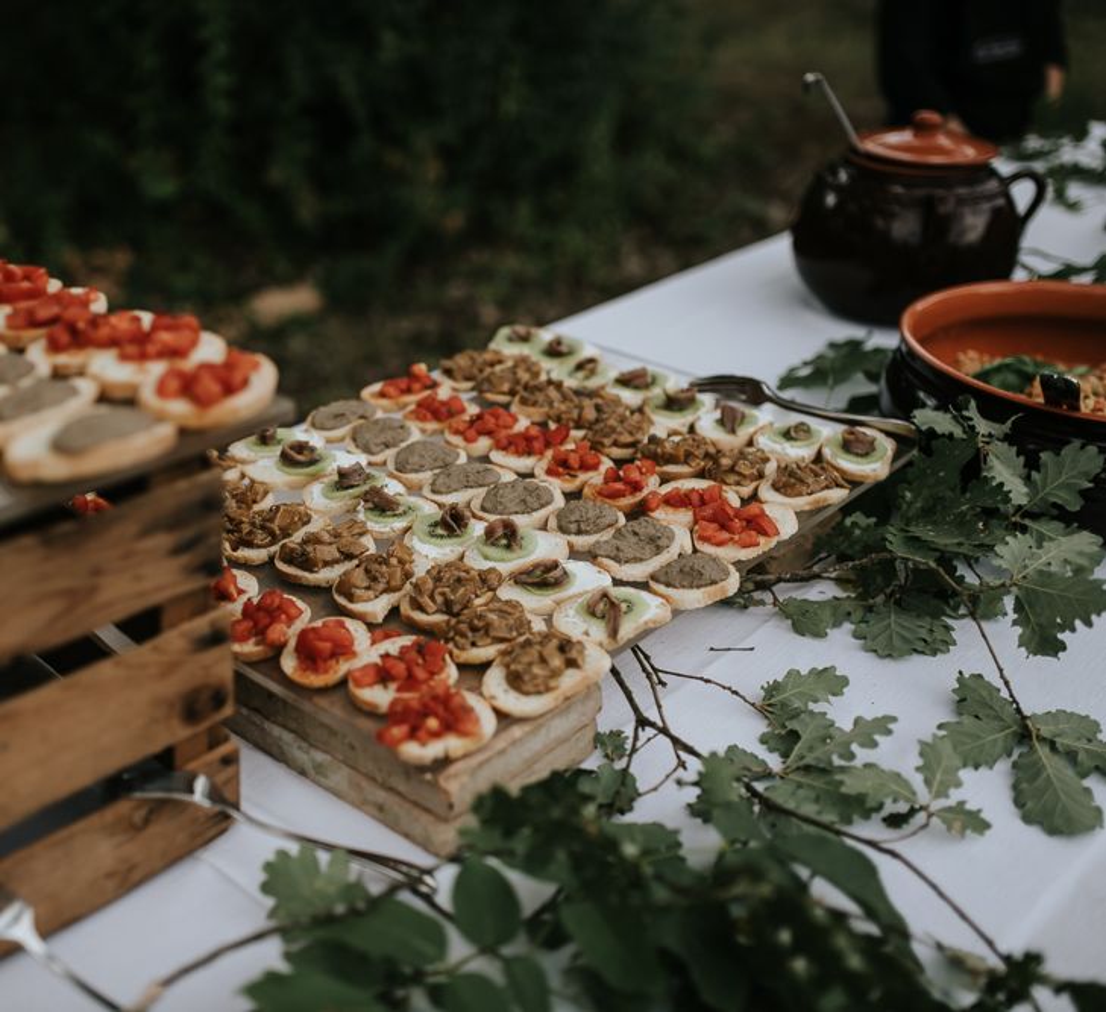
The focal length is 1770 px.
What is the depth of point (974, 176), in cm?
163.5
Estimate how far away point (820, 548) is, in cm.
130.6
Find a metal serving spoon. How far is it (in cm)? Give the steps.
Location: (220, 803)
Opposite edges: (123, 782), (436, 885)
Size in the image = sqrt((436 - 123)^2 + (885 - 782)^2) = 330 px
True size: about 18.5 cm
Depth = focal length * true size / size in the image = 1770 * 18.5 / 330 = 99.2 cm
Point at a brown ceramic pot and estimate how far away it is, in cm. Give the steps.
Location: (908, 220)
Opposite edges: (795, 260), (1038, 175)
Size in the image = sqrt((1038 - 795)^2 + (260 - 175)^2) = 257 px
True size: about 24.0 cm
Depth = focal length * true size / size in the image = 1770 * 24.0 / 257 = 165.3 cm
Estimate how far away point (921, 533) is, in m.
1.248
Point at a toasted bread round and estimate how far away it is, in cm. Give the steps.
Location: (216, 410)
Opposite edges: (143, 408), (275, 392)
Size in the image = sqrt((275 - 143)^2 + (408 - 392)^2) = 133 px
True size: about 7.0 cm
Depth = focal length * true size / size in the image = 1770 * 7.0 / 133 = 93.2 cm
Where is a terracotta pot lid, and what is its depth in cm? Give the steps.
Location: (927, 143)
Opposite edges: (860, 138), (997, 149)
Size in the image = sqrt((997 - 860)^2 + (149 - 138)^2) = 137 px
True size: about 12.9 cm
Depth = focal length * true size / size in the image = 1770 * 12.9 / 137 = 166.7 cm
